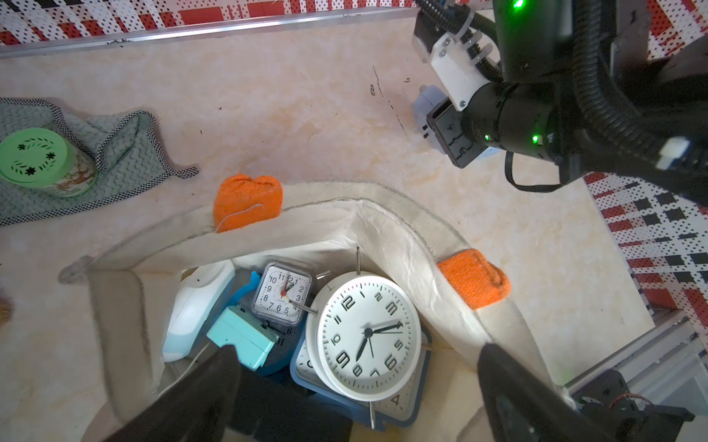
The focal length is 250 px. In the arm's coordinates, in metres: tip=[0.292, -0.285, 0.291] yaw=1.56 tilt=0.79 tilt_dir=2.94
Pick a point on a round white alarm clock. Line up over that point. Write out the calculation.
Round white alarm clock: at (362, 335)
Where the gripper would land: (328, 324)
Error right in the picture ≈ 0.034 m
Error up in the picture ≈ -0.010 m
Picture right, in the arm's axes = (cos(yaw), sin(yaw)) = (cos(1.56), sin(1.56)) = (0.011, 1.000)
Picture up, in the arm's axes = (-sin(yaw), cos(yaw)) = (-1.000, 0.011)
Move = error right · picture right + error up · picture up = 0.034 · (0.011, 1.000) + (-0.010) · (-1.000, 0.011) = (0.010, 0.034) m
Target = tip + move = (0.292, -0.285) + (0.010, 0.034) = (0.302, -0.251) m
Length of the move = √(0.010² + 0.034²) = 0.035 m
Lined up before moving (within 0.02 m)? 0.035 ≥ 0.02, so no
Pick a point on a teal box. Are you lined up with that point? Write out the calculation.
Teal box: at (237, 329)
Where the gripper would land: (328, 324)
Error right in the picture ≈ -0.090 m
Error up in the picture ≈ -0.006 m
Picture right, in the arm's axes = (cos(yaw), sin(yaw)) = (cos(1.56), sin(1.56)) = (0.011, 1.000)
Picture up, in the arm's axes = (-sin(yaw), cos(yaw)) = (-1.000, 0.011)
Move = error right · picture right + error up · picture up = -0.090 · (0.011, 1.000) + (-0.006) · (-1.000, 0.011) = (0.005, -0.090) m
Target = tip + move = (0.292, -0.285) + (0.005, -0.090) = (0.297, -0.375) m
Length of the move = √(0.005² + (-0.090)²) = 0.090 m
Lined up (within 0.02 m)? 0.090 ≥ 0.02, so no
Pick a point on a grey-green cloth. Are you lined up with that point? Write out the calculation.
Grey-green cloth: at (119, 140)
Where the gripper would land: (328, 324)
Error right in the picture ≈ -0.293 m
Error up in the picture ≈ 0.222 m
Picture right, in the arm's axes = (cos(yaw), sin(yaw)) = (cos(1.56), sin(1.56)) = (0.011, 1.000)
Picture up, in the arm's axes = (-sin(yaw), cos(yaw)) = (-1.000, 0.011)
Move = error right · picture right + error up · picture up = -0.293 · (0.011, 1.000) + 0.222 · (-1.000, 0.011) = (-0.225, -0.291) m
Target = tip + move = (0.292, -0.285) + (-0.225, -0.291) = (0.067, -0.576) m
Length of the move = √((-0.225)² + (-0.291)²) = 0.368 m
Lined up (within 0.02 m)? 0.368 ≥ 0.02, so no
